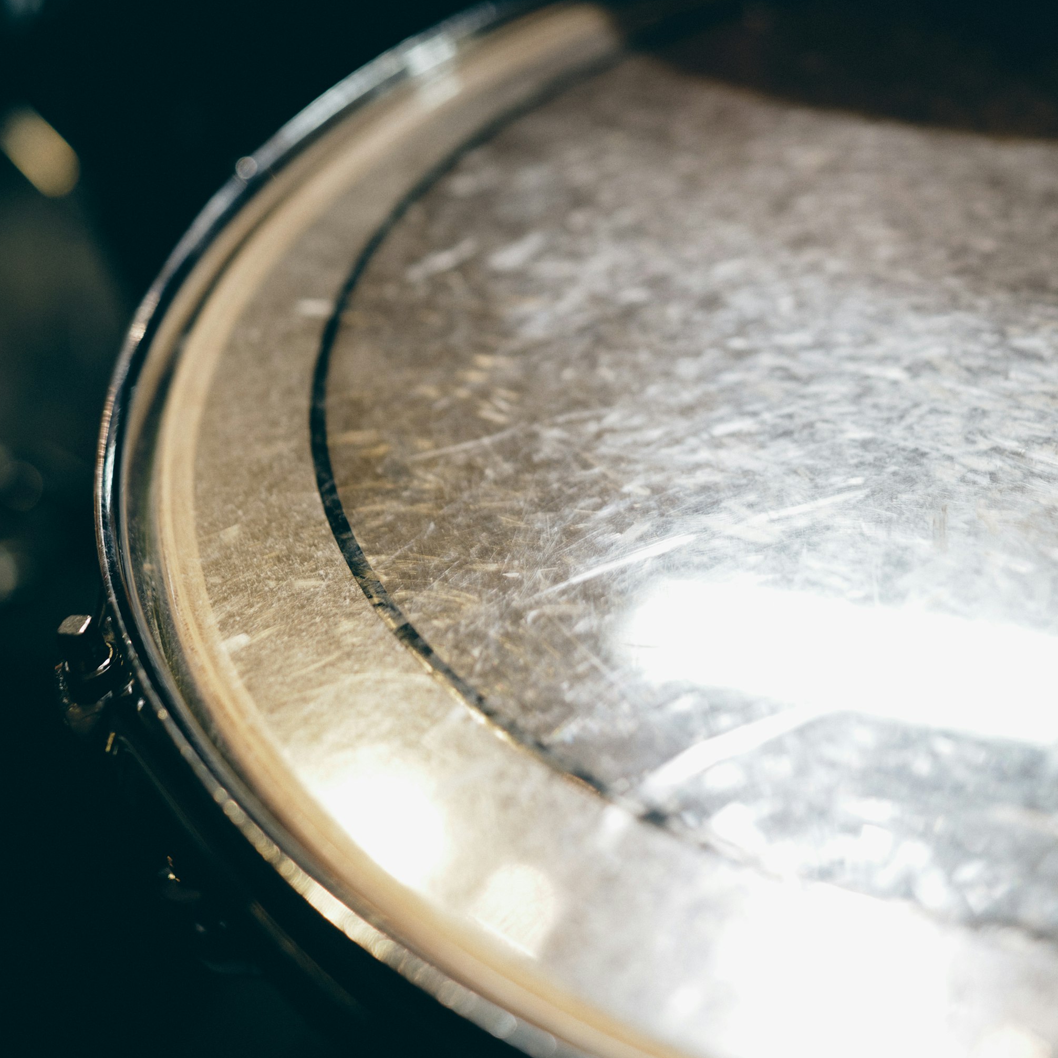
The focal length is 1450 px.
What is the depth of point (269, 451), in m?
0.39
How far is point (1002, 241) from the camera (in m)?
0.43
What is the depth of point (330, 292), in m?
0.44
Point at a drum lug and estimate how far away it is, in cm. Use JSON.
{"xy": [86, 671], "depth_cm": 33.6}
